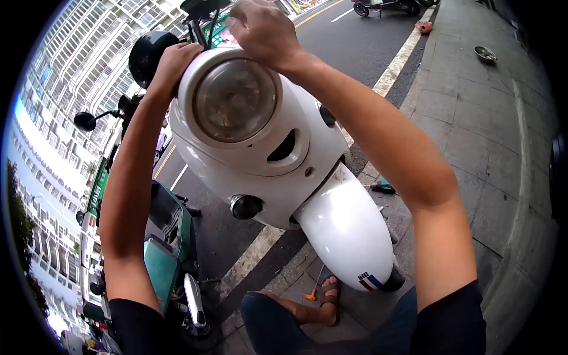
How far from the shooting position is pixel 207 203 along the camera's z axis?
68.17 inches

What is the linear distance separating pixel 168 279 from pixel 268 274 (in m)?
0.575

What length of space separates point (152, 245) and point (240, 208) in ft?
2.808

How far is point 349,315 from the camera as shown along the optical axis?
0.608 metres

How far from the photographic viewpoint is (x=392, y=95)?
1074 mm

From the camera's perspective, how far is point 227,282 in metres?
1.077

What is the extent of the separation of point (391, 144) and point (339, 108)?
71 millimetres

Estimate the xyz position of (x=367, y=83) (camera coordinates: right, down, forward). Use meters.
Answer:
(0.686, -0.790, 1.282)

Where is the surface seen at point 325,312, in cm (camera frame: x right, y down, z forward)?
(15.0, 52.2, 55.0)

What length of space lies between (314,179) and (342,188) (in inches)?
3.06

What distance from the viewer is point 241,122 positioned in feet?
0.894

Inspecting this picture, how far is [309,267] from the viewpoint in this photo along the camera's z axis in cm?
86.2

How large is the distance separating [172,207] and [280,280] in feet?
3.479

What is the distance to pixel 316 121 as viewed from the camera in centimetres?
34.6

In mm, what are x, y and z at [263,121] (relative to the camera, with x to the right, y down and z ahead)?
(-37, -90, 287)

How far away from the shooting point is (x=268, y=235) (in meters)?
1.105

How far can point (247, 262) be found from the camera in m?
1.079
